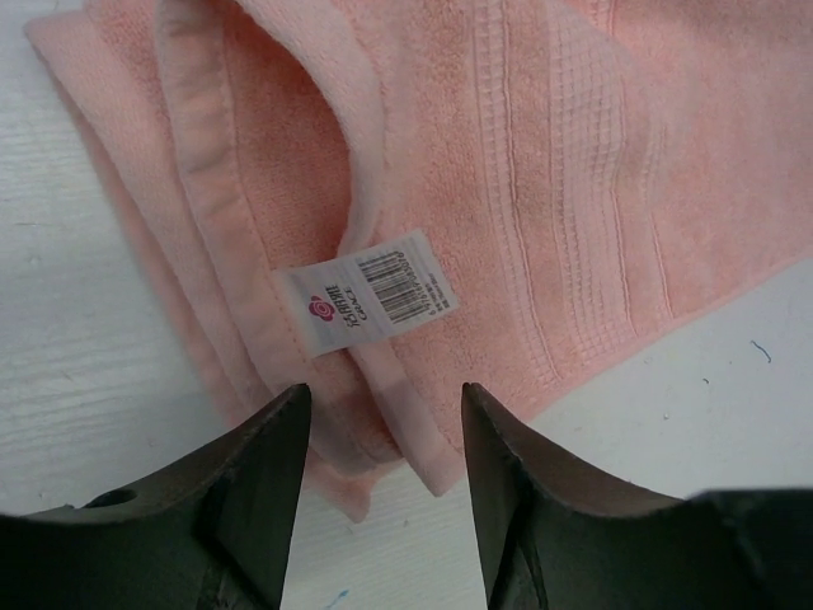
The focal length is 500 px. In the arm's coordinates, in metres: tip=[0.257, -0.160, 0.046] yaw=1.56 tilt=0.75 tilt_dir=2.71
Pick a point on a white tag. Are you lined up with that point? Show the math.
White tag: pixel (365, 314)
Spot straight below the gripper: (367, 371)
Offset right in the image ≈ -0.003 m
Offset up in the image ≈ 0.021 m
Image right, in the arm's axes = (cos(yaw), sin(yaw)) = (cos(1.56), sin(1.56)) = (0.011, 1.000)
Image up, in the arm's axes = (-sin(yaw), cos(yaw)) = (-1.000, 0.011)
Move = offset right × image right + offset up × image up = -0.003 × (0.011, 1.000) + 0.021 × (-1.000, 0.011) = (-0.021, -0.003) m
Goal = tip + move = (0.257, -0.160) + (-0.021, -0.003) = (0.236, -0.163) m
Length of the move = √((-0.021)² + (-0.003)²) = 0.021 m
Lined up (within 0.02 m)? 0.021 ≥ 0.02, so no
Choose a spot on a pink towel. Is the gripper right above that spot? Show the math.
Pink towel: pixel (597, 159)
Spot straight below the gripper: (367, 371)
Offset right in the image ≈ 0.084 m
Offset up in the image ≈ 0.073 m
Image right, in the arm's axes = (cos(yaw), sin(yaw)) = (cos(1.56), sin(1.56)) = (0.011, 1.000)
Image up, in the arm's axes = (-sin(yaw), cos(yaw)) = (-1.000, 0.011)
Move = offset right × image right + offset up × image up = 0.084 × (0.011, 1.000) + 0.073 × (-1.000, 0.011) = (-0.072, 0.085) m
Goal = tip + move = (0.257, -0.160) + (-0.072, 0.085) = (0.185, -0.075) m
Length of the move = √((-0.072)² + 0.085²) = 0.111 m
Lined up (within 0.02 m)? 0.111 ≥ 0.02, so no
